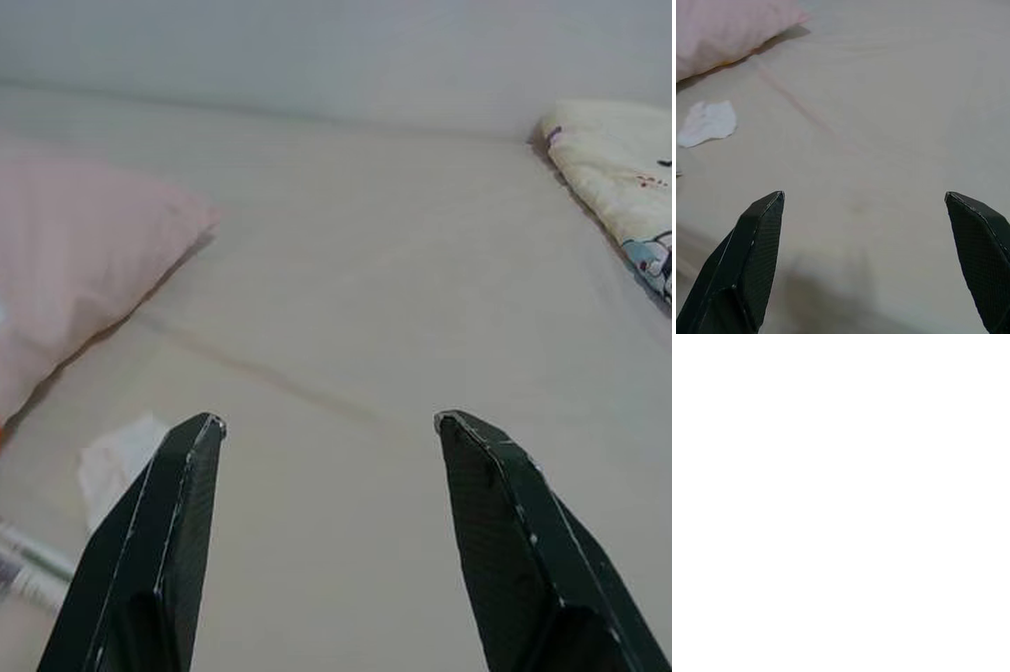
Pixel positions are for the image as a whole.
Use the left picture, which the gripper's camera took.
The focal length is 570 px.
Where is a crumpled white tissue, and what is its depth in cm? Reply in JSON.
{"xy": [118, 452], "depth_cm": 44.3}
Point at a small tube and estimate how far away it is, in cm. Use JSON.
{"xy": [13, 559], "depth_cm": 36.8}
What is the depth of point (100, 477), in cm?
42.6
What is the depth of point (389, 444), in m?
0.483
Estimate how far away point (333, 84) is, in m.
0.903
